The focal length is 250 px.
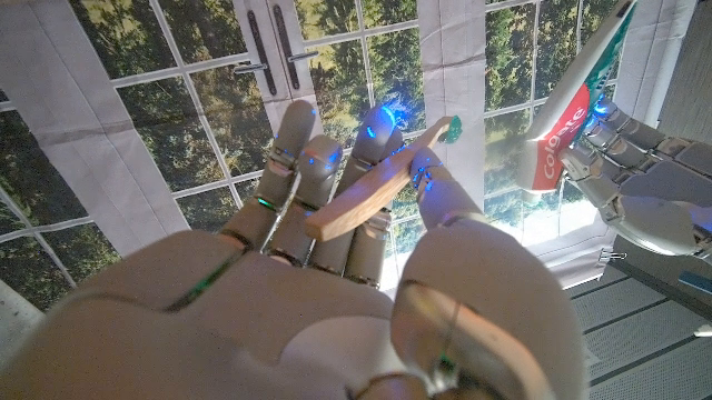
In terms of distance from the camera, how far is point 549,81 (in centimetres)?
60.2

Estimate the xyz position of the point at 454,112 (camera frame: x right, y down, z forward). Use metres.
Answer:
(0.217, -0.205, 0.575)

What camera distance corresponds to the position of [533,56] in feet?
1.876

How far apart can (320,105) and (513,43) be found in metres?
0.445

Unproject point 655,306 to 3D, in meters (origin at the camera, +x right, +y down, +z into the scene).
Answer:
(1.787, 0.545, 1.508)

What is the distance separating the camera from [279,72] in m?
0.470

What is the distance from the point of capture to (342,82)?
501 millimetres

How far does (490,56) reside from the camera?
0.549m

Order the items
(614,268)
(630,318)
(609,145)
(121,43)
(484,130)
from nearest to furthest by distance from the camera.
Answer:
(609,145) < (121,43) < (484,130) < (630,318) < (614,268)

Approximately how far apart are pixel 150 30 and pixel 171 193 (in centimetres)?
26.8

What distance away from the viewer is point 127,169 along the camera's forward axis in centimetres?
47.9

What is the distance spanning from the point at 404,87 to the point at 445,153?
0.590 feet

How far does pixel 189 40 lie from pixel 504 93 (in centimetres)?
65.2

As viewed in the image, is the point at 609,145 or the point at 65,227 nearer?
the point at 609,145

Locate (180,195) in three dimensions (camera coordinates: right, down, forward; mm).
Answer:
(-374, -27, 518)

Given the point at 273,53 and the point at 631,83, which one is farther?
the point at 631,83

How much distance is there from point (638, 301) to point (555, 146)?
2087 mm

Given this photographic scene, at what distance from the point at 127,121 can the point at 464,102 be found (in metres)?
0.676

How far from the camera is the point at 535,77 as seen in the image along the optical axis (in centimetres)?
59.1

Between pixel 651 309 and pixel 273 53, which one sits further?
pixel 651 309

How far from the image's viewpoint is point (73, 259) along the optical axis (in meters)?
0.525

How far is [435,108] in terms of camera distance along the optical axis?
56.2 centimetres

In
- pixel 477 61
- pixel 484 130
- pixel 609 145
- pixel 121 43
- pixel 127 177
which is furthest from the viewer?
pixel 484 130
